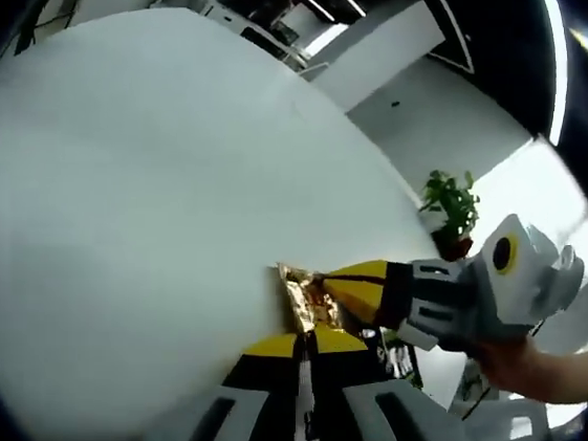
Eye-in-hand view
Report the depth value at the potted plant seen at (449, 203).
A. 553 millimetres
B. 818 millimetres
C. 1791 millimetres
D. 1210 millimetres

B. 818 millimetres

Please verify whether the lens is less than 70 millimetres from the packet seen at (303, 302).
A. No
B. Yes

A. No

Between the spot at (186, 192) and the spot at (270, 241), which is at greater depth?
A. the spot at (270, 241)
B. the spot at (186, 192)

A. the spot at (270, 241)

